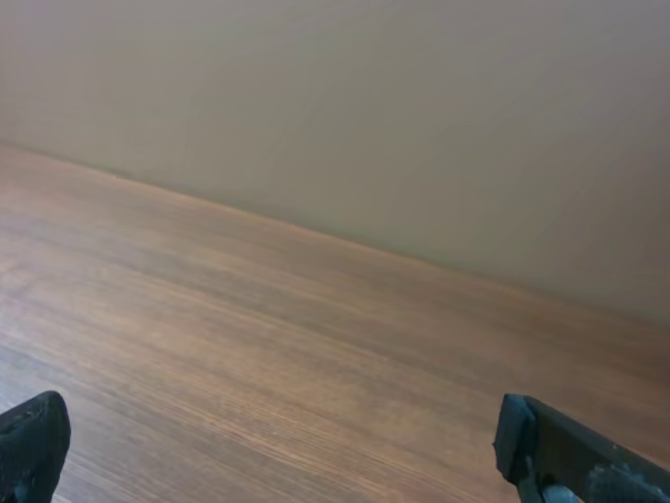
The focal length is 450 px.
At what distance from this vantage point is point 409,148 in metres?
0.60

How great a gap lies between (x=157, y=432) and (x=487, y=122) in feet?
1.62

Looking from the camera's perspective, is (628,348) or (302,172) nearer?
(628,348)

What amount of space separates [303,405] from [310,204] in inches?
14.25

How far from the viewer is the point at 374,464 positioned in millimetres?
320

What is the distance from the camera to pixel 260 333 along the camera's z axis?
42.2 cm

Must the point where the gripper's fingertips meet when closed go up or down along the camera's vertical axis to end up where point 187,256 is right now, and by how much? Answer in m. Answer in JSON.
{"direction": "up", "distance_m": 0.029}

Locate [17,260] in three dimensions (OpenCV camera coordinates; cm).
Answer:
(-33.4, 1.0, 44.3)

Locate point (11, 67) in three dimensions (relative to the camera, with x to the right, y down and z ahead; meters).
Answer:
(-0.531, -0.303, 0.690)

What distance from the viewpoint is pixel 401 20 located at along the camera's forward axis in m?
0.54

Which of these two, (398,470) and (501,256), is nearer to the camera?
(398,470)

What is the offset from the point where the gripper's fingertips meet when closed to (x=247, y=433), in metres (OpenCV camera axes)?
(-0.053, 0.095, 0.224)

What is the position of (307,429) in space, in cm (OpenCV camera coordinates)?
(-2.1, 13.2, 33.5)

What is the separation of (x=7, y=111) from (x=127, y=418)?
69.4 cm

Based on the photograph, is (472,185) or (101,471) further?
(472,185)

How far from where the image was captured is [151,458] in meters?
0.28

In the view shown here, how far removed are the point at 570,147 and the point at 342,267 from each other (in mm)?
302

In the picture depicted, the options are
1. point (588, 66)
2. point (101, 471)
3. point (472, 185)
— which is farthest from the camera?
point (472, 185)

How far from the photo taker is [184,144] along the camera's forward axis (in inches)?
26.42

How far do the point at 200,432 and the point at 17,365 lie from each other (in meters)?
0.15

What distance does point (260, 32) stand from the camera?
58.4cm

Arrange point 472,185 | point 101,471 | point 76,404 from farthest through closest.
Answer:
point 472,185, point 76,404, point 101,471

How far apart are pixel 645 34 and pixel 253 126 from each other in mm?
461

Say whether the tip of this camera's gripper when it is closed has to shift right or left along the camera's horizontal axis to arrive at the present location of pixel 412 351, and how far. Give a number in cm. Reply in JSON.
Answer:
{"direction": "right", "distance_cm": 8.3}

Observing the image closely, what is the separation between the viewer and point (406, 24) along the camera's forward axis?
54.4cm

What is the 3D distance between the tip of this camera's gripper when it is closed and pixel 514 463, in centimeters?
4.7

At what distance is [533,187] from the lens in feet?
1.92
